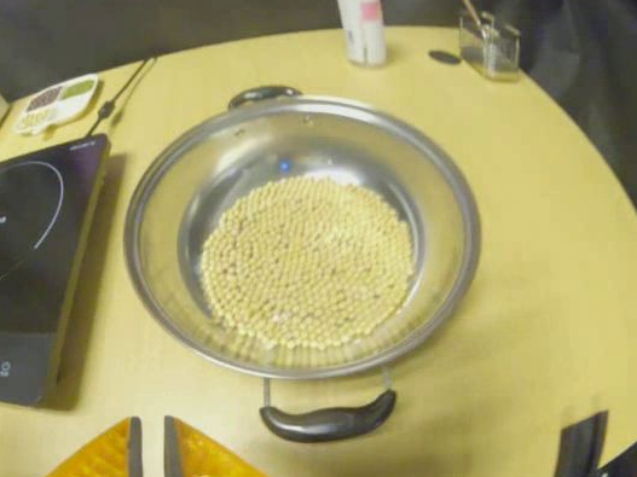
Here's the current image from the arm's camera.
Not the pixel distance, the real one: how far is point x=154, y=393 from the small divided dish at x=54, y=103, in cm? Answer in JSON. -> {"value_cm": 61.0}
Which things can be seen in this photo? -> There is a metal pan holding small round yellowish pieces, a black cooktop, a small divided dish, a white and pink bottle, a small clear container and orange gripper fingers.
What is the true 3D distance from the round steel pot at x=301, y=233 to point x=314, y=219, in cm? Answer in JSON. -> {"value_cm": 2.2}
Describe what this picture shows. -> A wide two-handled metal pan with a layer of small round yellowish pieces sits on a yellow table beside a black cooktop, with a few small items towards the back and orange gripper fingers at the bottom edge.
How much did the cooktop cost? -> I can't tell the cooktop's price from a photo.
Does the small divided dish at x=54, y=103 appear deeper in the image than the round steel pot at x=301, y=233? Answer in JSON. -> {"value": true}
